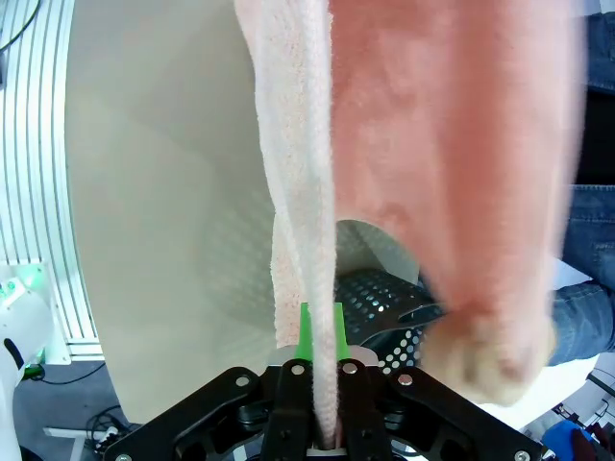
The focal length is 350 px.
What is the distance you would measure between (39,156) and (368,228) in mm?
641

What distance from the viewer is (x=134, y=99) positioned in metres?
0.43

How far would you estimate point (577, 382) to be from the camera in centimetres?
119.5

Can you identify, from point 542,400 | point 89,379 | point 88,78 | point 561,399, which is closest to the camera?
point 88,78

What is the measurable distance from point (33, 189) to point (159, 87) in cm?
35.6

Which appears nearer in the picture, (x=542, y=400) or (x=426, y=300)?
(x=426, y=300)

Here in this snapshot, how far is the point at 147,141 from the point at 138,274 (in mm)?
204

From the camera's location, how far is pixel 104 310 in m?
0.49

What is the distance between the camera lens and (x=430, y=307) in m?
0.43

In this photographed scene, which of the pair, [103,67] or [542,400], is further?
[542,400]

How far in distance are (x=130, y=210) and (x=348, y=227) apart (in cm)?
35.2

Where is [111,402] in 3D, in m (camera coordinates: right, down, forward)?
(-1.027, 0.866, 1.465)

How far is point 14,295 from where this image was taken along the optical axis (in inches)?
20.08

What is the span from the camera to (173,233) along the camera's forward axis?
0.50m

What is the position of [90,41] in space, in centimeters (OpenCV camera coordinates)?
(-31.8, -28.5, 37.8)

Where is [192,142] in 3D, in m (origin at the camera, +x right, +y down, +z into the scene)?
(-0.168, -0.136, 0.471)

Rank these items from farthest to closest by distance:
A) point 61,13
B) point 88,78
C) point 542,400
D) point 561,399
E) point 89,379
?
point 89,379
point 561,399
point 542,400
point 61,13
point 88,78

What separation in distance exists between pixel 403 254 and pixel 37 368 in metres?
0.83

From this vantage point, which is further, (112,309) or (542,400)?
(542,400)

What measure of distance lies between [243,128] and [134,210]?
0.20 metres

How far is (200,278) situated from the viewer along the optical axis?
1.737 feet

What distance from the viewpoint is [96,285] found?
0.48m

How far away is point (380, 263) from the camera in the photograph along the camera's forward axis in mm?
623
